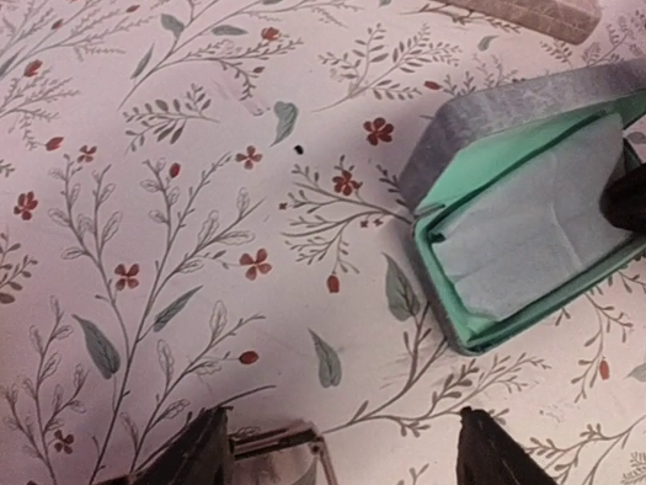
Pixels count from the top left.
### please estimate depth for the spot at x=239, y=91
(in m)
Somewhere near 0.216 m.

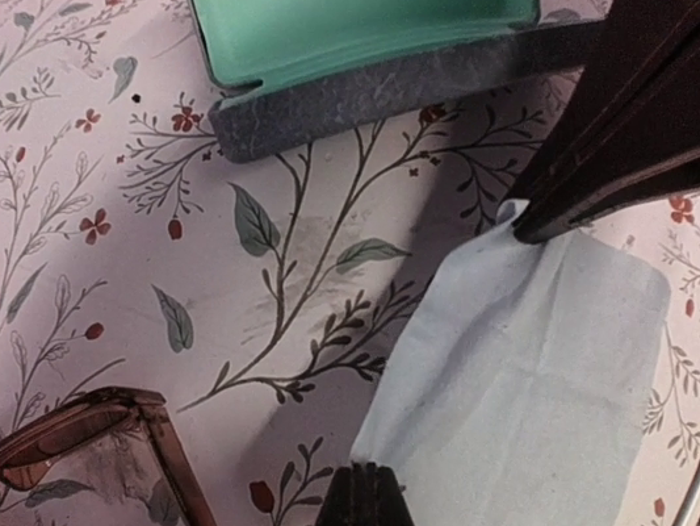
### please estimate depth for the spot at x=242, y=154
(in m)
Somewhere near 0.116 m.

